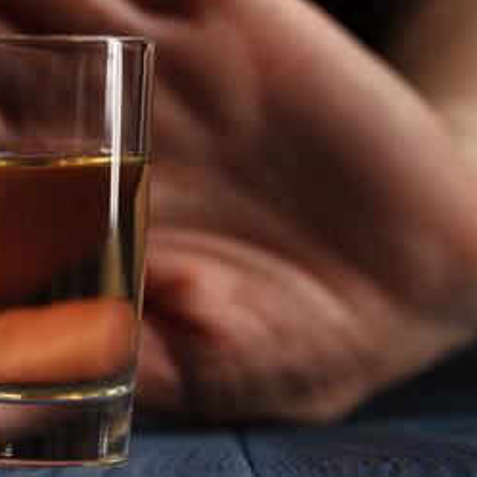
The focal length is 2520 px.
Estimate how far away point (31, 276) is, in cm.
48.0
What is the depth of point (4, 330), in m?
0.48
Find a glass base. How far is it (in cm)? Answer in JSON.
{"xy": [41, 426], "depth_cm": 48.0}
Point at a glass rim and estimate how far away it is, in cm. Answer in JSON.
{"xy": [35, 41], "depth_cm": 47.8}
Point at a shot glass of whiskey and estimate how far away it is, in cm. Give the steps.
Location: (39, 240)
Edges: (39, 37), (39, 462)
Apparent span = 462 - 37 = 425 px
True span ≈ 8.1 cm
Distance from the camera = focal length · true span / apparent span = 2520 · 8.1 / 425 = 48.0 cm
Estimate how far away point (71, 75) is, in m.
0.48
